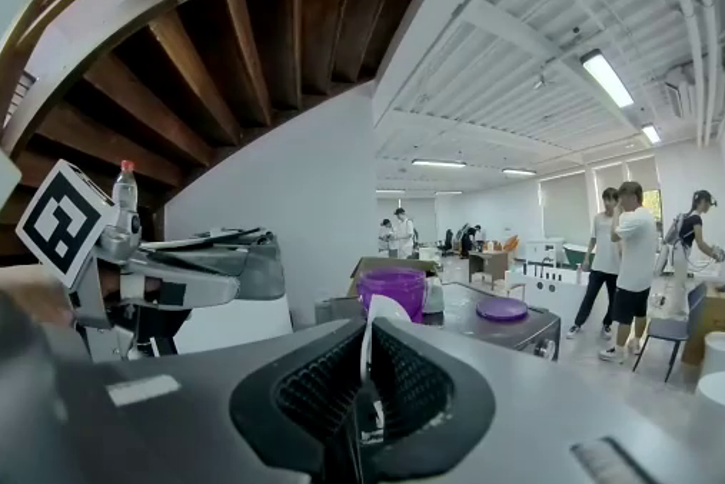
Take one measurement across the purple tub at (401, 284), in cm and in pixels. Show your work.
True size ≈ 15.0 cm
Edge pixels: (358, 286), (423, 296)
Size in pixels = √((423 - 358)² + (296 - 286)²) = 66 px
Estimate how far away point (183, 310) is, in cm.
14.1
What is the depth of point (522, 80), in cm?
183.5
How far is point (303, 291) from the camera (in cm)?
158.3
